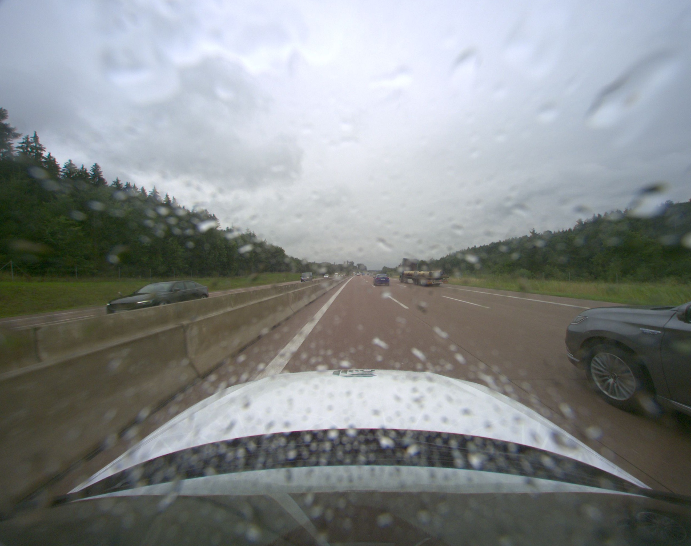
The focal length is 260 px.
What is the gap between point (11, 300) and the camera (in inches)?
767

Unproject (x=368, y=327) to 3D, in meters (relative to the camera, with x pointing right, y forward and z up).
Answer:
(0.51, 7.24, -1.55)

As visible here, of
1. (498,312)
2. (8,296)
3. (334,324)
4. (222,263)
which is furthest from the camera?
(222,263)

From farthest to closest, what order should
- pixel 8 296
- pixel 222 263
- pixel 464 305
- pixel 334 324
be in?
pixel 222 263 > pixel 8 296 > pixel 464 305 > pixel 334 324

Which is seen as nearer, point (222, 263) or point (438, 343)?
point (438, 343)

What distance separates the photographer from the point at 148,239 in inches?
1825

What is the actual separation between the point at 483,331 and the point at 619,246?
155 ft

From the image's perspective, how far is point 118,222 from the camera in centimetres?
3974

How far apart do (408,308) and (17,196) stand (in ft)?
147

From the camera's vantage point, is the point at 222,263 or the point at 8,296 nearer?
the point at 8,296

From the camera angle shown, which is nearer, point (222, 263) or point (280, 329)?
point (280, 329)

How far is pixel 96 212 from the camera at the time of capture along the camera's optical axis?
3706 cm

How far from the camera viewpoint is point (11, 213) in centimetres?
2740

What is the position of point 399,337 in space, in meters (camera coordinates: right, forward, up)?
(1.17, 6.15, -1.55)

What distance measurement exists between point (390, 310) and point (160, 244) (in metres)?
49.4

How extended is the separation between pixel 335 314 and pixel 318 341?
380 centimetres

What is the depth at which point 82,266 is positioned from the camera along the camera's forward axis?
31.7m

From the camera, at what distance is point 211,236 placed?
60.8m

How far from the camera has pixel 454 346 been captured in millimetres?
5315

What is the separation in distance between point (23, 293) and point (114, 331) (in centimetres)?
2701

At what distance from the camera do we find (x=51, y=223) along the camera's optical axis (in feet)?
104

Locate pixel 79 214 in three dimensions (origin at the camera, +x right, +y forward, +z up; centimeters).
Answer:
(-3806, 3632, 792)

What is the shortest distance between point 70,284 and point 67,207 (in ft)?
65.9
